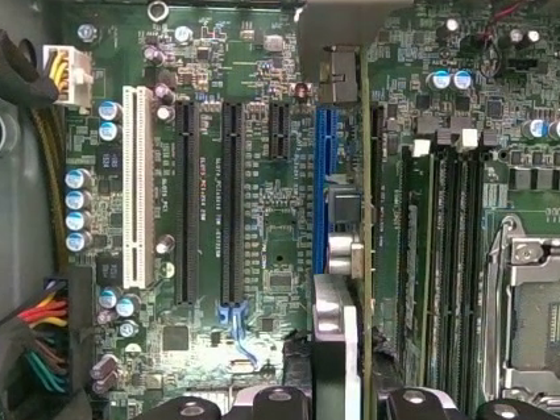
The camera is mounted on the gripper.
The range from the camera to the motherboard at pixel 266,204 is 23.7 cm.
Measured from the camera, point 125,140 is 22.4 cm away.
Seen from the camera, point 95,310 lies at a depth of 23.6 cm.
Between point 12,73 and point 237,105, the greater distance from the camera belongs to point 237,105.
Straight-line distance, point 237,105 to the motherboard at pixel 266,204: 4.6 cm.
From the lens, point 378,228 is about 23.6 cm away.
